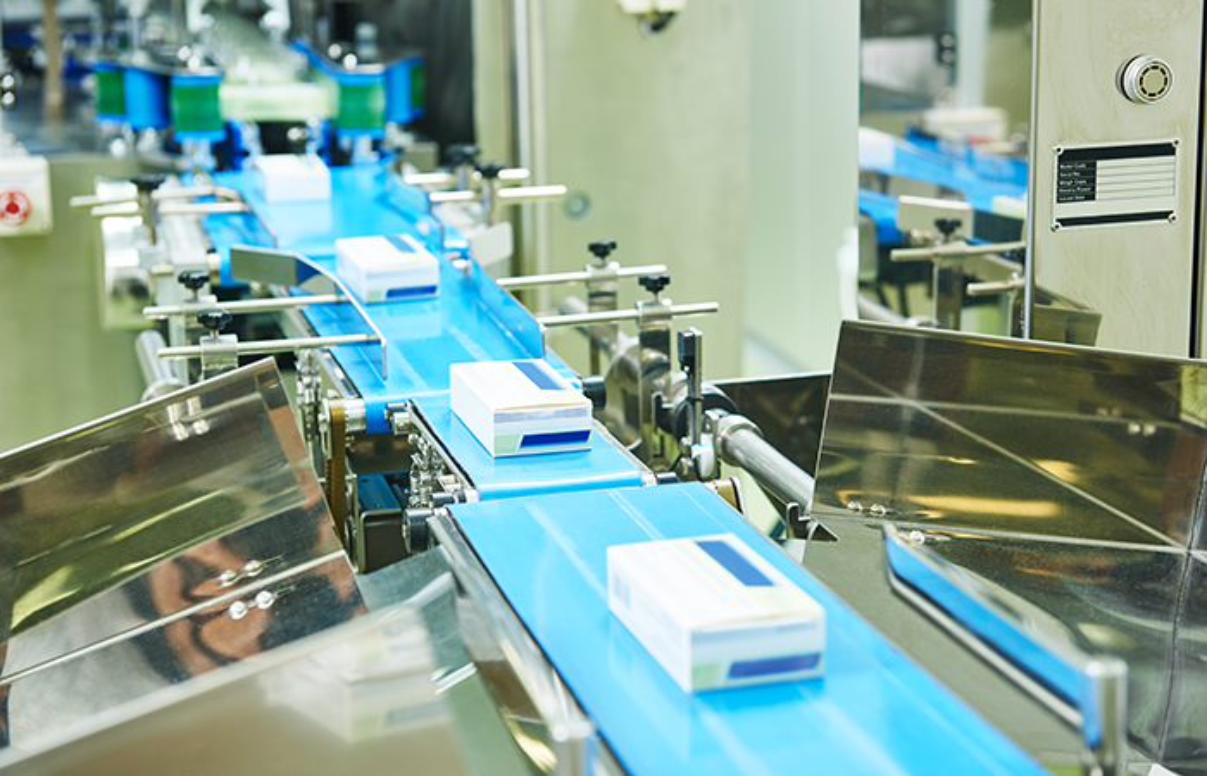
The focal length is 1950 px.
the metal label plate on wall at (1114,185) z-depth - 150.3 centimetres
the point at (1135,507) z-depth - 124.6 centimetres
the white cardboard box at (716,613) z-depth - 98.7 centimetres
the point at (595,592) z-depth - 108.0 centimetres
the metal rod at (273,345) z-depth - 143.5 centimetres
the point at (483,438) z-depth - 128.7 centimetres
